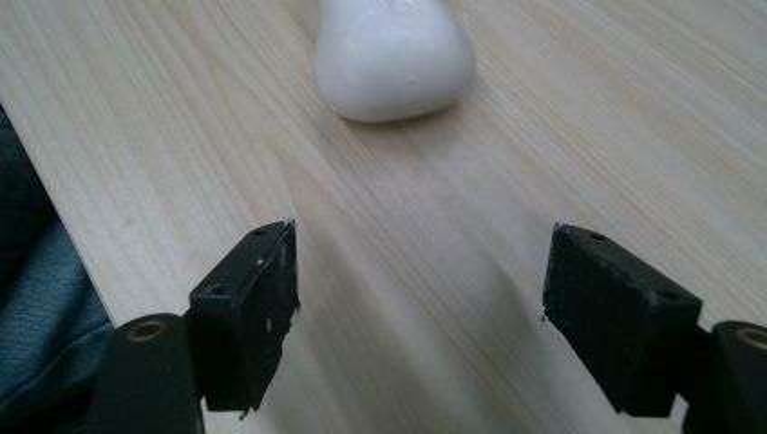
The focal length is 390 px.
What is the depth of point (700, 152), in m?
0.14
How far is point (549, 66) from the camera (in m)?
0.15
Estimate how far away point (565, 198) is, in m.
0.13
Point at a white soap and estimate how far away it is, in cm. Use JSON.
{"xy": [393, 58], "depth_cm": 11.5}
